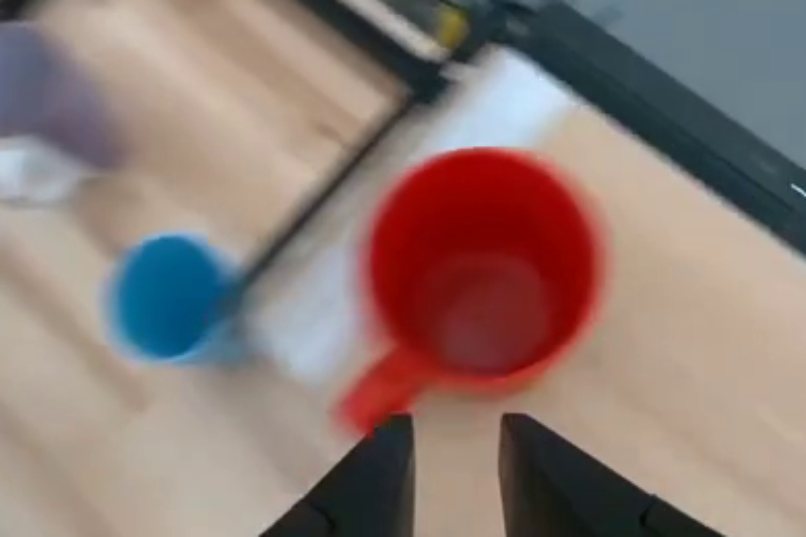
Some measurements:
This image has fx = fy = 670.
the red mug L/R of the gripper ... right
left or right from the gripper to the cup at 174,275 ... left
jaw tips to the red mug forward along the tool axis ... 22 centimeters
fingers to the cup at 174,275 forward along the tool axis ... 32 centimeters
